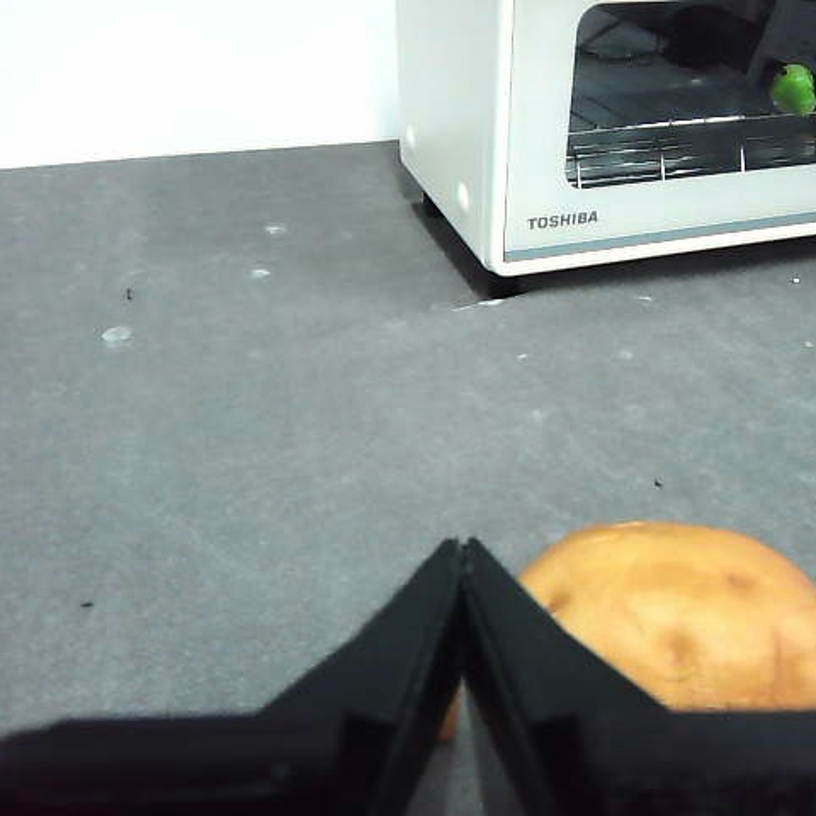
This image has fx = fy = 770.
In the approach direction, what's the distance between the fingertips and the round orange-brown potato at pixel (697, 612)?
5.1cm

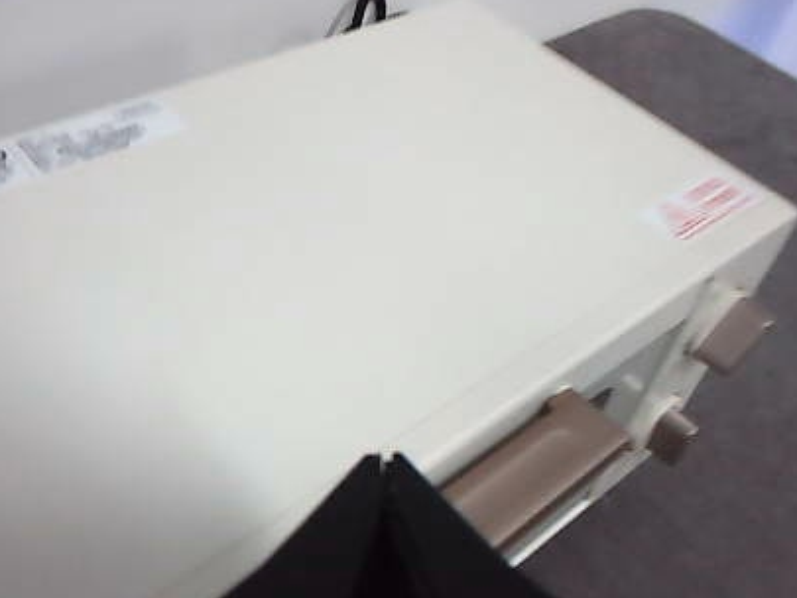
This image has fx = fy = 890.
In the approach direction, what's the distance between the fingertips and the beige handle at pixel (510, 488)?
13.1cm

